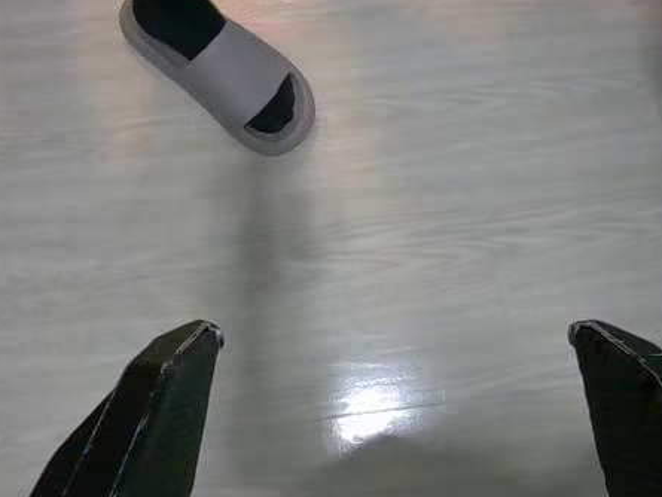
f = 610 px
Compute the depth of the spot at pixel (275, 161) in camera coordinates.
29.0 in

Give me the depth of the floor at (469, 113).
29.5 in

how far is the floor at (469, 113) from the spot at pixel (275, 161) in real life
9.8 in

